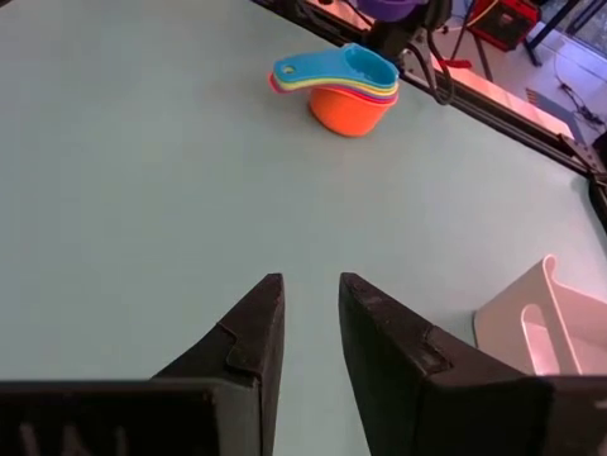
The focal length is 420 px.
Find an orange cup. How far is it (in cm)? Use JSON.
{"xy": [349, 114], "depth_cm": 41.3}
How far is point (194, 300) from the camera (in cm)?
27.2
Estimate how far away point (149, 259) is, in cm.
27.7
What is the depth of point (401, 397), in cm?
6.7
